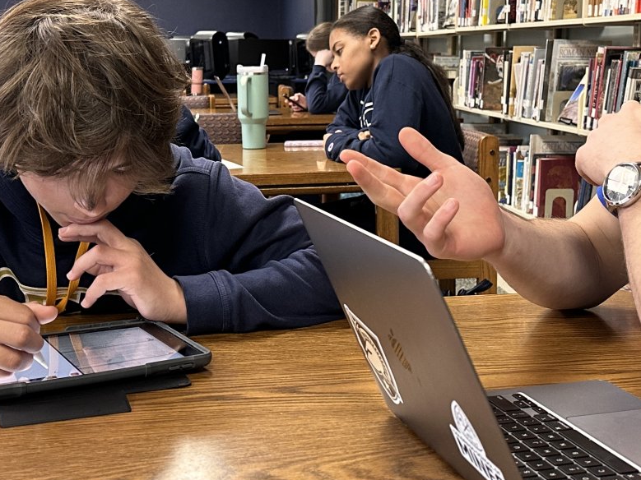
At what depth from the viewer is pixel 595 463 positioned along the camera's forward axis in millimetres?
741

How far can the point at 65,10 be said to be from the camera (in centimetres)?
116

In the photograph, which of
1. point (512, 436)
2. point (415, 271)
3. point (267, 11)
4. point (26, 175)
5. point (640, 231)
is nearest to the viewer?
point (415, 271)

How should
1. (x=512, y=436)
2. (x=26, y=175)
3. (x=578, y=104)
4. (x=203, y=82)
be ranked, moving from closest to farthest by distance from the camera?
(x=512, y=436) < (x=26, y=175) < (x=578, y=104) < (x=203, y=82)

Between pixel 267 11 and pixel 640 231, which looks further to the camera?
pixel 267 11

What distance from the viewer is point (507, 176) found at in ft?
14.1

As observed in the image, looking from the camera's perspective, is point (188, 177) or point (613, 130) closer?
point (613, 130)

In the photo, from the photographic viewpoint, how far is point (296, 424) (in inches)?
33.1

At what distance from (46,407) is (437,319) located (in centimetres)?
42

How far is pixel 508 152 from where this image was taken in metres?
4.25

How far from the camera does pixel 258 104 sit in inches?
129

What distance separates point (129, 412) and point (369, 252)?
0.95 feet

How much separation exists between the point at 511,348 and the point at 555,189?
2.78 meters

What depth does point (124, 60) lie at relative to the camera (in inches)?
43.8

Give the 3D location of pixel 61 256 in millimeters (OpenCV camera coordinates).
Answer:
(-331, 19, 1276)

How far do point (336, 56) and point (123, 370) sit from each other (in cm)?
349

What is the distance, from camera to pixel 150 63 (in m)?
1.15

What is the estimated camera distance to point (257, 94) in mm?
3278

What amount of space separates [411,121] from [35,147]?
2.38 metres

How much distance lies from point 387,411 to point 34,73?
1.78 feet

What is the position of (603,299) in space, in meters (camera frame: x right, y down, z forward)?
(0.35, 0.07, 1.22)

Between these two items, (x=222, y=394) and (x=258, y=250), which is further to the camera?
(x=258, y=250)

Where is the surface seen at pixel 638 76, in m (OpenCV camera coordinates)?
(1.00, -0.52, 3.09)
